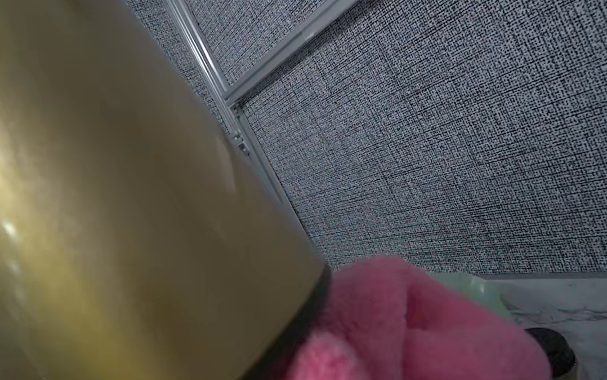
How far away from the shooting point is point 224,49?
85.4cm

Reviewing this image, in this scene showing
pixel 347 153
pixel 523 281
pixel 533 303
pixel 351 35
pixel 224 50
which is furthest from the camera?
pixel 224 50

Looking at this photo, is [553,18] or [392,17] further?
[392,17]

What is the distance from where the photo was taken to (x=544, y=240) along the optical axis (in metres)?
0.614

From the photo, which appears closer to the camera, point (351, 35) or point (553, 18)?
point (553, 18)

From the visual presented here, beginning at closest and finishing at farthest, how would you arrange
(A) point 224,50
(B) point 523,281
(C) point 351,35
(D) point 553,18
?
(D) point 553,18 → (B) point 523,281 → (C) point 351,35 → (A) point 224,50

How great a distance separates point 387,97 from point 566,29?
23.7cm

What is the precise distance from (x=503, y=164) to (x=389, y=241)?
263mm

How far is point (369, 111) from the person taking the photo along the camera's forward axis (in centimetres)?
70.6

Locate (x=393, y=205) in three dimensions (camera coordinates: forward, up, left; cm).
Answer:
(75.8, -2.8, -15.9)

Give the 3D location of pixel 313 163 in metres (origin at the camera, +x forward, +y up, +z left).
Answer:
(0.849, 0.055, -0.012)

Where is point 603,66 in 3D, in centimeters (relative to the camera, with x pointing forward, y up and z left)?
(49.5, 12.6, -32.0)

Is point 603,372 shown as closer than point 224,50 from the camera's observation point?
Yes

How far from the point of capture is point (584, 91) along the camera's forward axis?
20.26 inches

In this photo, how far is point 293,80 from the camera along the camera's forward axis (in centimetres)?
77.9

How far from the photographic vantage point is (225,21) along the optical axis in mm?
815

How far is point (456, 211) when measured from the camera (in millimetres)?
682

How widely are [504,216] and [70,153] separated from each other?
66.7 cm

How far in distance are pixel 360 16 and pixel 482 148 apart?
0.264m

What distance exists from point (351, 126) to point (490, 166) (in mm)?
233

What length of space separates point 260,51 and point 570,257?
1.990 ft

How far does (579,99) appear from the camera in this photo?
0.521 meters

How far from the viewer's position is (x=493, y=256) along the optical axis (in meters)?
0.675
